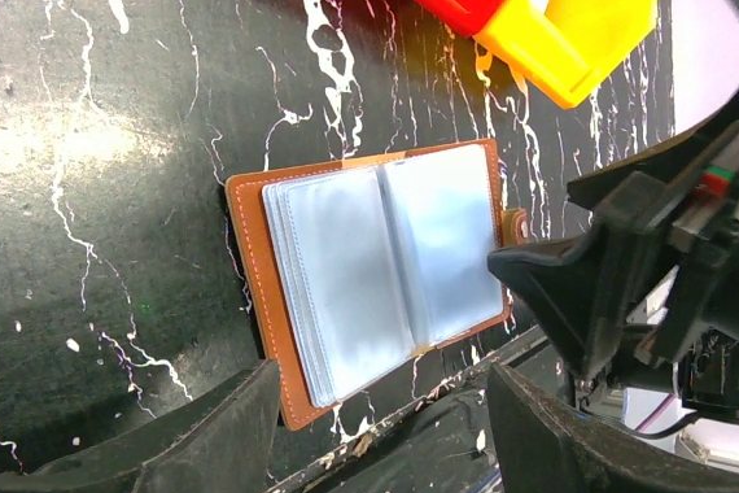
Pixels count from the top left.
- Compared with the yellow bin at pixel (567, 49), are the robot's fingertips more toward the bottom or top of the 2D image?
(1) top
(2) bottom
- (2) bottom
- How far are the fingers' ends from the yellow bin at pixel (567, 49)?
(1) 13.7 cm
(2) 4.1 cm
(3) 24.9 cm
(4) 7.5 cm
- (3) 24.9 cm
